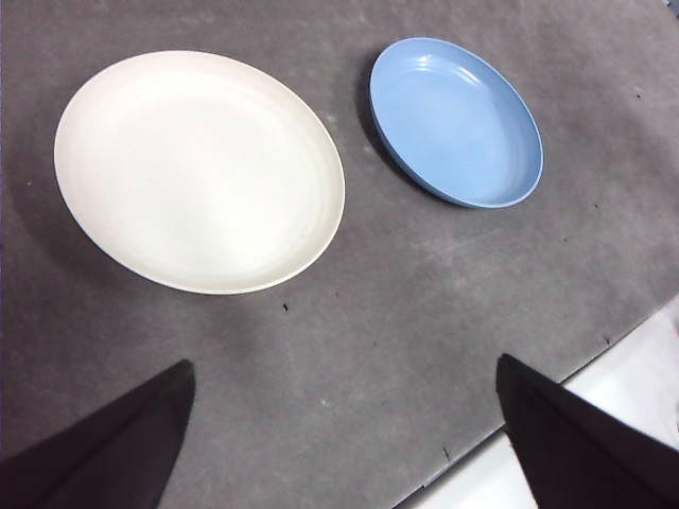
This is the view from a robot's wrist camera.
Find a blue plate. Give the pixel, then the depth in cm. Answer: x=456, y=119, 50.7 cm
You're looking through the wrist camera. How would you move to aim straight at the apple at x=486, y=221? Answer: This photo doesn't show any apple.
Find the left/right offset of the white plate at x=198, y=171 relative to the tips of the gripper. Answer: Left 11.3 cm
